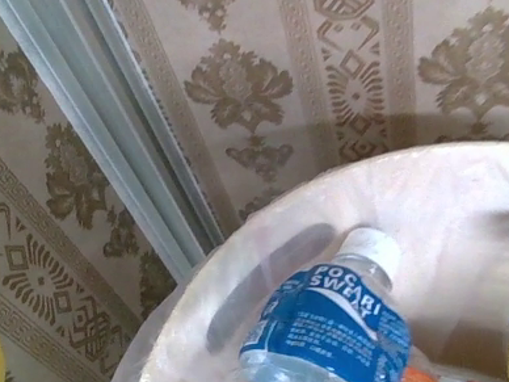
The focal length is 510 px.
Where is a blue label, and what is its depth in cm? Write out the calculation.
Pixel: (323, 318)
Edges: (270, 299), (404, 365)
Size in pixels = √((404 − 270)² + (365 − 299)²) = 149 px
Real size ≈ 6.2 cm
Distance = focal length × real size ÷ size in pixels = 510 × 6.2 ÷ 149 = 21.2 cm
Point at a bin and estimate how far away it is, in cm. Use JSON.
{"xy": [451, 202], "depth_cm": 25.9}
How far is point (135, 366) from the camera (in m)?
0.200
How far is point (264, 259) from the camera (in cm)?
25.1
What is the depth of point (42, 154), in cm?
28.1
